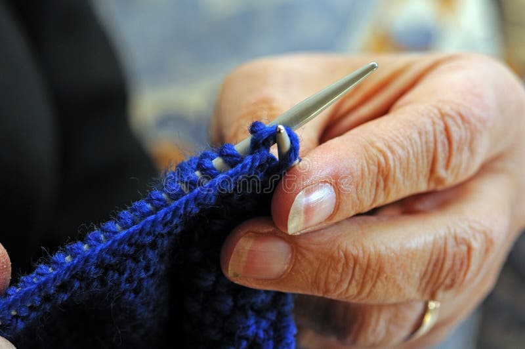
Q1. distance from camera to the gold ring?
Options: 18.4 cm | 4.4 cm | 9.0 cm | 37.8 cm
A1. 18.4 cm

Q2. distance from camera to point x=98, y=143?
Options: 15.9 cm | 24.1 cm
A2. 24.1 cm

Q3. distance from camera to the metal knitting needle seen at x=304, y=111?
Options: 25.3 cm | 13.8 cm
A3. 13.8 cm

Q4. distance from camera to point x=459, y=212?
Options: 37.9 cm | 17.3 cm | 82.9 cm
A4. 17.3 cm

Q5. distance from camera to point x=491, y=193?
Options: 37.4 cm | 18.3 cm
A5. 18.3 cm

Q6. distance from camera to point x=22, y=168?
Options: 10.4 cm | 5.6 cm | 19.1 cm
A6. 19.1 cm

